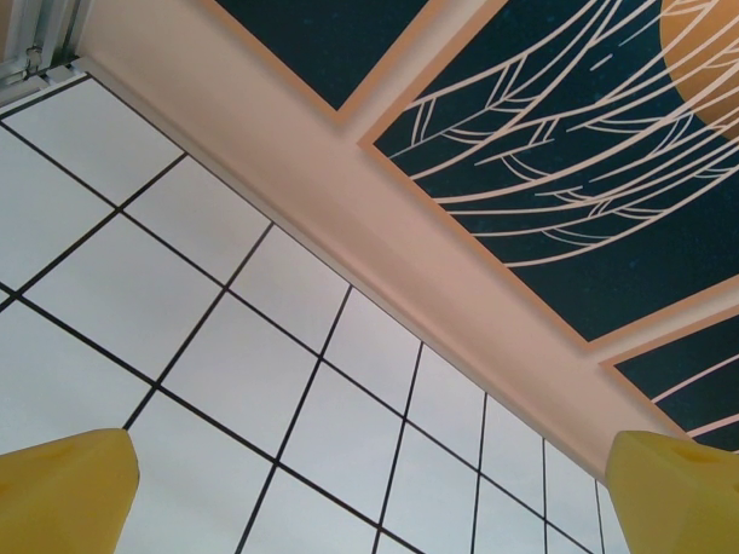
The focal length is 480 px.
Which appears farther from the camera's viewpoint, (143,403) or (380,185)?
(380,185)

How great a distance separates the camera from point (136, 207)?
1.223 ft

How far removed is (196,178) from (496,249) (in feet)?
0.94

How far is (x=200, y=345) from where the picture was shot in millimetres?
349

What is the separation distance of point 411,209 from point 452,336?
0.534 feet

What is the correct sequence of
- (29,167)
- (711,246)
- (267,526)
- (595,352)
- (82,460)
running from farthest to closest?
(595,352) → (711,246) → (29,167) → (267,526) → (82,460)

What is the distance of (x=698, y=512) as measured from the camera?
71mm

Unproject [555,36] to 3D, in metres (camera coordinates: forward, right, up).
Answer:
(0.342, 0.134, 0.172)

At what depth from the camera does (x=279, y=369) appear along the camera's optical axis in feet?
1.25

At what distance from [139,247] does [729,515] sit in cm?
37.2

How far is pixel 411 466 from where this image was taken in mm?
417

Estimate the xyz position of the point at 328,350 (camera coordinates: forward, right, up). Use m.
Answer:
(0.425, -0.037, -0.065)

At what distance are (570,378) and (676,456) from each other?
50.6 centimetres

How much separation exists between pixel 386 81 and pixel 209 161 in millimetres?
182

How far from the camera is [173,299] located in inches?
13.93

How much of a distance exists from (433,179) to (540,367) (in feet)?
0.85

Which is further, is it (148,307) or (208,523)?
(148,307)

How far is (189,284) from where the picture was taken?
14.52 inches

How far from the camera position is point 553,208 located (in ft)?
1.39

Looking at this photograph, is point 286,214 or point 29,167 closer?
point 29,167

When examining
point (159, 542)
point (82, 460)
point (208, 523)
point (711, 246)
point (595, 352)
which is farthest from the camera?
point (595, 352)

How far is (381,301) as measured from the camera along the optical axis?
19.84 inches

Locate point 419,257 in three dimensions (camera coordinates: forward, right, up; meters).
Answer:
(0.493, 0.051, 0.020)
